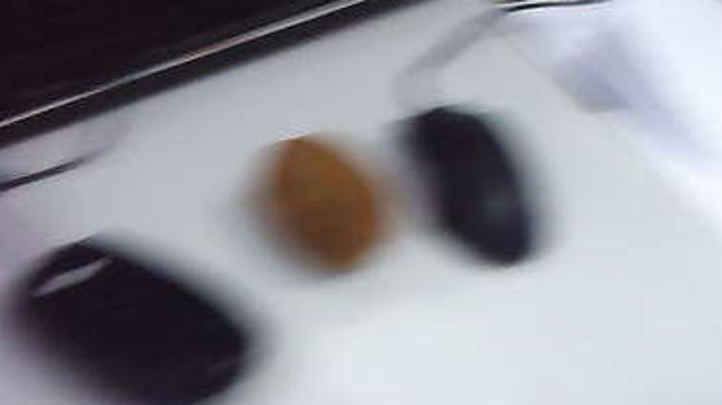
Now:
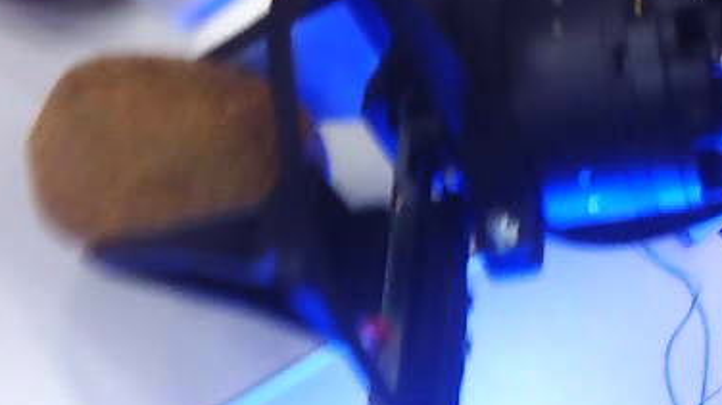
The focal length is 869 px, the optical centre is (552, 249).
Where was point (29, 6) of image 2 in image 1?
out of view
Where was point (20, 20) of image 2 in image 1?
out of view
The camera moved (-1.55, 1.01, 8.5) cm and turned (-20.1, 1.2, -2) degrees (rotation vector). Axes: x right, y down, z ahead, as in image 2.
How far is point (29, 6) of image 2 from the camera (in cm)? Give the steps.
Same point in image 1: out of view, so can't triangulate
Estimated depth ≈ 27.6 cm
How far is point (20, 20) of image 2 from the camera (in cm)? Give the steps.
Same point in image 1: out of view, so can't triangulate
Estimated depth ≈ 27.3 cm
